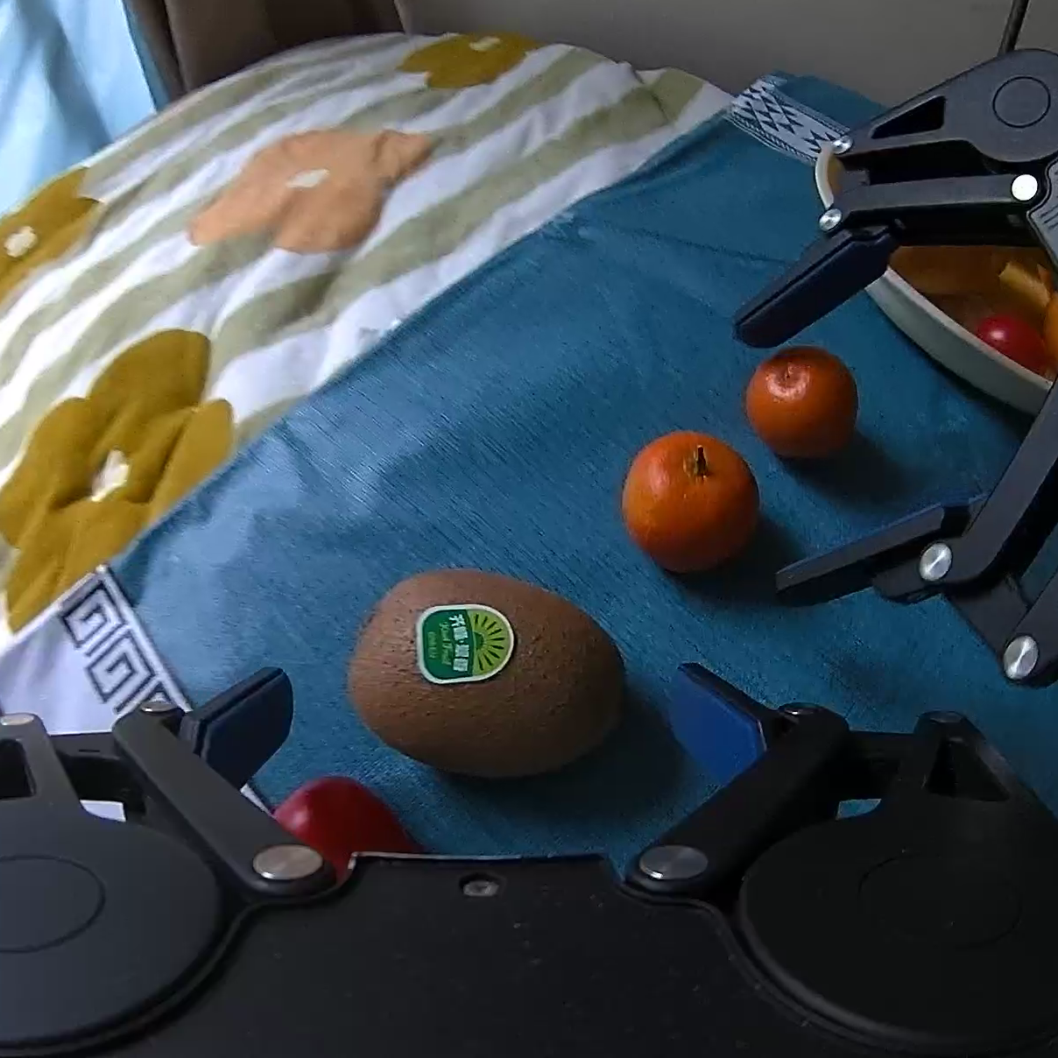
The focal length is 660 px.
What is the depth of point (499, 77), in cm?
74.6
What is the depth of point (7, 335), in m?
0.611
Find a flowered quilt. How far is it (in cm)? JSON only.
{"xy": [130, 324], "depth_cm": 55.9}
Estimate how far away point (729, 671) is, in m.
0.167
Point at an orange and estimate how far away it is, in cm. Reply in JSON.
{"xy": [689, 490], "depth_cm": 16.5}
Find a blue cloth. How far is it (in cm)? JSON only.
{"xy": [484, 439], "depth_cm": 21.4}
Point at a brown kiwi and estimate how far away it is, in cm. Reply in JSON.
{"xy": [553, 700], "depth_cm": 13.3}
